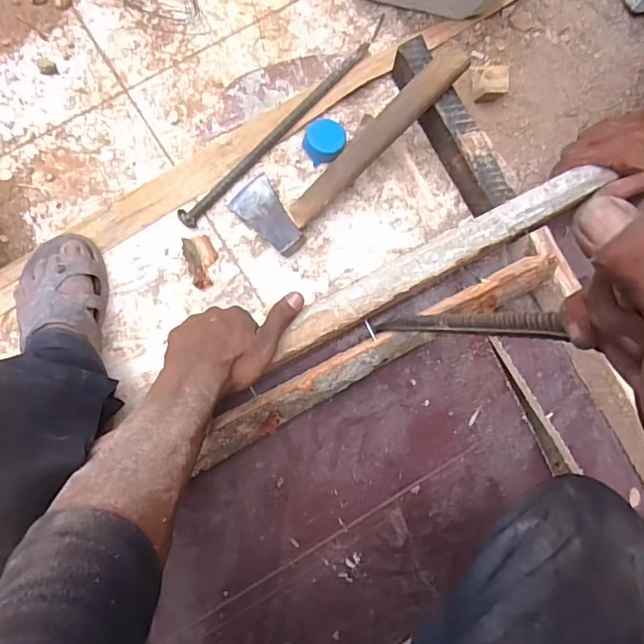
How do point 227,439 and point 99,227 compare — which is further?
point 99,227

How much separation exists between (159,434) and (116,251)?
39.5 cm

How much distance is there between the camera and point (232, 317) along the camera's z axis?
463mm

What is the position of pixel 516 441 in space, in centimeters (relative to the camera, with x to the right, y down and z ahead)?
(23.0, 14.2, 58.8)

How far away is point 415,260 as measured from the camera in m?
0.514

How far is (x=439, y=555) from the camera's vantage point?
569 millimetres

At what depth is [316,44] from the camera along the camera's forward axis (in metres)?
0.701

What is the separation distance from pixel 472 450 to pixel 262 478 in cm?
24.6

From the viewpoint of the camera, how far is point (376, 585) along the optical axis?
562mm

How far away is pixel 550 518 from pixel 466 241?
0.905ft

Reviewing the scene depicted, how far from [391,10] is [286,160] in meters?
0.277

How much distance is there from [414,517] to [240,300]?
340 millimetres

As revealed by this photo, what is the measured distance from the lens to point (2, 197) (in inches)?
25.16

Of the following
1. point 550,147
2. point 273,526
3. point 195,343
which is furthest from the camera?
point 550,147

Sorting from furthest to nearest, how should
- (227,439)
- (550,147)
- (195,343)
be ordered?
(550,147), (227,439), (195,343)

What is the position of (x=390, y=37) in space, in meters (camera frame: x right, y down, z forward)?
(0.098, -0.408, 0.709)

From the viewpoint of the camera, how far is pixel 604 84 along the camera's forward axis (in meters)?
0.728

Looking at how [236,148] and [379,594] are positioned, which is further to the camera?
[236,148]

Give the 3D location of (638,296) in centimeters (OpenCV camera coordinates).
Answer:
(10.8, -0.9, 16.9)

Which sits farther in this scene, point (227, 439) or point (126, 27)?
point (126, 27)

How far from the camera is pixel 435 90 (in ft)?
2.001

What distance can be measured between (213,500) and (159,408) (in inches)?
8.21

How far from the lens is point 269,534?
0.537 metres
